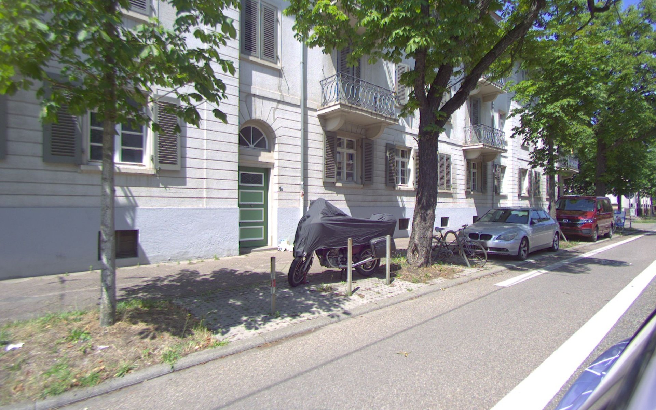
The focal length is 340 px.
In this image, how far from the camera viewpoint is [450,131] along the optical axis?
16.8 metres

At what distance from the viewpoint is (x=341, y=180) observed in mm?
12140

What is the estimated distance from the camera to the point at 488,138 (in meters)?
19.6

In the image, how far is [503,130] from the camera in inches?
731

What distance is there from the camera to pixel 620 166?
23453 mm

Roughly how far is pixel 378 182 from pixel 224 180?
21.3 feet

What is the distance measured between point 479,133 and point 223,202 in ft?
49.4

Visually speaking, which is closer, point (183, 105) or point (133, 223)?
point (183, 105)

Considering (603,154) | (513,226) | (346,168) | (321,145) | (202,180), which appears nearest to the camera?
(202,180)

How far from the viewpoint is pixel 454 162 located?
1706cm

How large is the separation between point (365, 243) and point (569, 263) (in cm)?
596

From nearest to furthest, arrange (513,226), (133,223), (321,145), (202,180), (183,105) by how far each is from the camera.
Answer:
(183,105) < (133,223) < (202,180) < (513,226) < (321,145)

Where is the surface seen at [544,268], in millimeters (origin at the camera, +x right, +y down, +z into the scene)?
(5295, 1556, 8136)

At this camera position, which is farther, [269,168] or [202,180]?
[269,168]

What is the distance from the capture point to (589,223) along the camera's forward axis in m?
14.4

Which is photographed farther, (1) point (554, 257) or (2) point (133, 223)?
(1) point (554, 257)

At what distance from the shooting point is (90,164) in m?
7.09

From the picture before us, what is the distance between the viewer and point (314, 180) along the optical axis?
11134 mm

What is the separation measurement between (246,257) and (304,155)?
3.84 meters

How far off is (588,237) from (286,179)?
1442 centimetres

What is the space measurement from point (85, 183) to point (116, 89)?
4502 mm

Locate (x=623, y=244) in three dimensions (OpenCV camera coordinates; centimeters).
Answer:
(1178, 164, 1331)

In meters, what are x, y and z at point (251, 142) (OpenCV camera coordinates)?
(-2.13, -1.69, 10.10)
